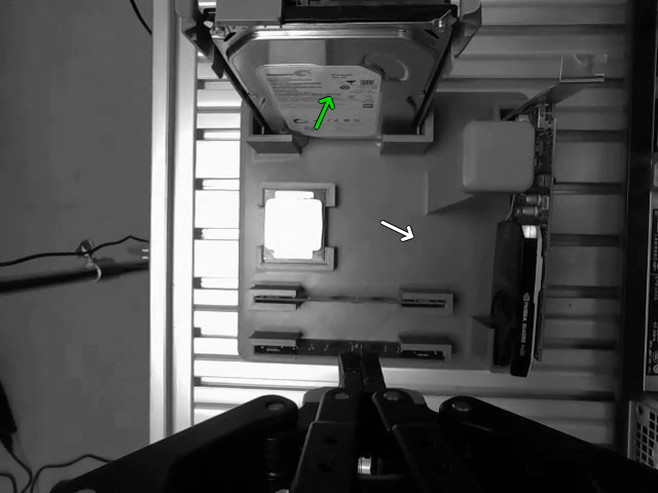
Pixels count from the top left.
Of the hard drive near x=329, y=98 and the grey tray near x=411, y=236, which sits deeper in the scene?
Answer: grey tray
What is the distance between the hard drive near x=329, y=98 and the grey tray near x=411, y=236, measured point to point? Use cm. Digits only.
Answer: 12.4
